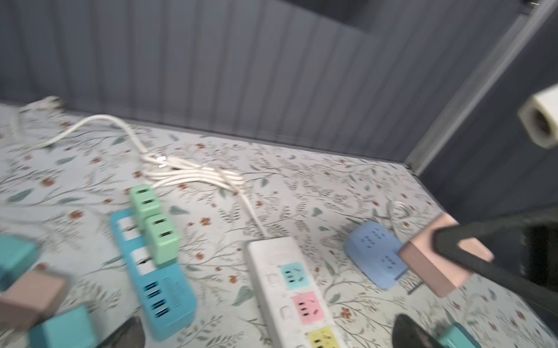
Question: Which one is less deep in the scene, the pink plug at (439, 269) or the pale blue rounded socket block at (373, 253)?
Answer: the pink plug

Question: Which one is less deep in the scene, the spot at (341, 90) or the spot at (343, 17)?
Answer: the spot at (343, 17)

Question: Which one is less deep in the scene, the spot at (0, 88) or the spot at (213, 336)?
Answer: the spot at (213, 336)

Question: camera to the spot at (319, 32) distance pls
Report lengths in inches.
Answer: 21.1 in

